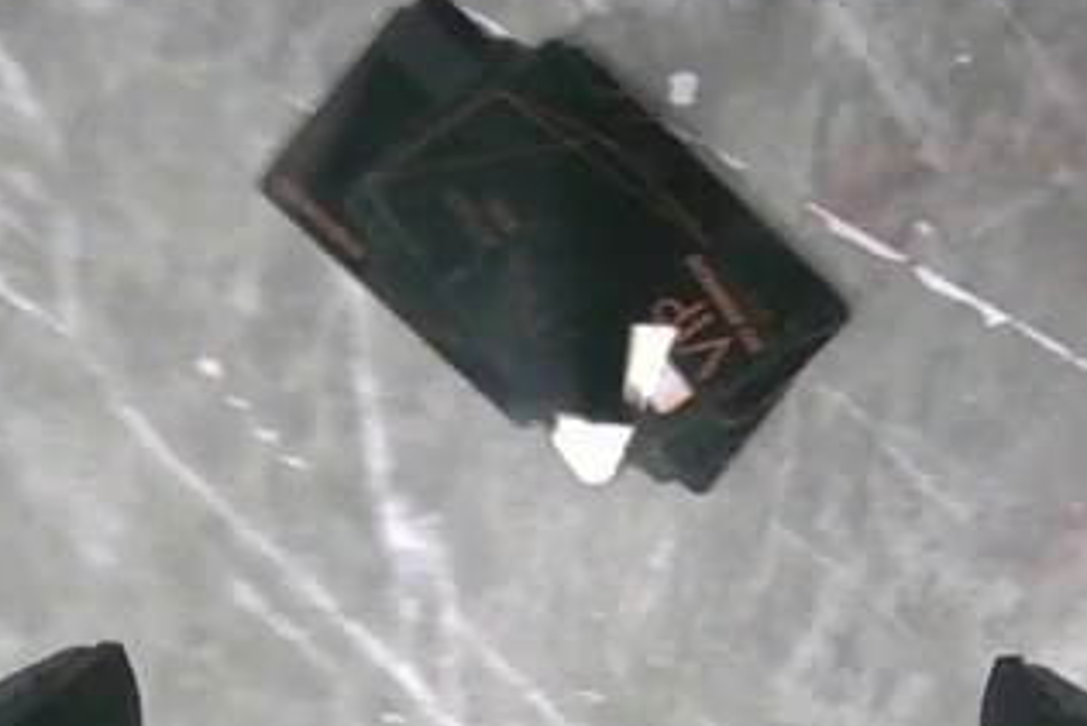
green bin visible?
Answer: nope
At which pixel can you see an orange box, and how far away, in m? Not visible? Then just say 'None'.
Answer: None
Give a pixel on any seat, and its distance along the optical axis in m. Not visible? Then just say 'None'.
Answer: None
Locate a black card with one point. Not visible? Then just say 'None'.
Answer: (555, 246)
